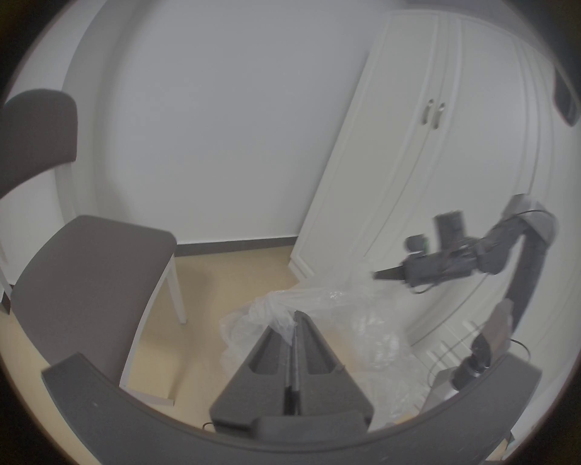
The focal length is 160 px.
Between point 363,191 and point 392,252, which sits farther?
point 363,191

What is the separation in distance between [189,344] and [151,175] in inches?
27.96

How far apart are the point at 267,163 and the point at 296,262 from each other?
60.7cm

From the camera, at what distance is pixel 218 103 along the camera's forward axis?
0.500 metres

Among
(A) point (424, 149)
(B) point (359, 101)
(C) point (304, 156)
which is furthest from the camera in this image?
(C) point (304, 156)

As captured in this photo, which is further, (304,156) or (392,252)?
(304,156)

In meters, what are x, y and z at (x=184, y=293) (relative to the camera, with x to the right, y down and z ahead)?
(-0.504, 0.285, 0.630)

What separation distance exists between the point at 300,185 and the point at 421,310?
0.925 metres

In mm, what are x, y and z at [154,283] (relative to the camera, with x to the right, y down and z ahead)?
(-255, 93, 230)

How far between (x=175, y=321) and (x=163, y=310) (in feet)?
0.237

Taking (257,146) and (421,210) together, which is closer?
(421,210)

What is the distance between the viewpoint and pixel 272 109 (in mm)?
629

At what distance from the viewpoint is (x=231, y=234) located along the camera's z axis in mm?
923

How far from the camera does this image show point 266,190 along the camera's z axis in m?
0.887

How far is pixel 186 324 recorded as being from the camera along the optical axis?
51.7 cm

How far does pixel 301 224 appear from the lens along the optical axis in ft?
4.023

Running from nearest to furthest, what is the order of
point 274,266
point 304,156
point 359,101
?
1. point 359,101
2. point 304,156
3. point 274,266

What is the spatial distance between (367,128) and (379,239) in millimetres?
478

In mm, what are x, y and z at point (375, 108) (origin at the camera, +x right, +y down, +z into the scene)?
(368, -535, 507)

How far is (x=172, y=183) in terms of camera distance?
582mm

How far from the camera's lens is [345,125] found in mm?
637

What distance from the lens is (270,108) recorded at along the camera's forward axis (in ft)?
2.046

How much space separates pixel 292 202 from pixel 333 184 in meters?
0.377
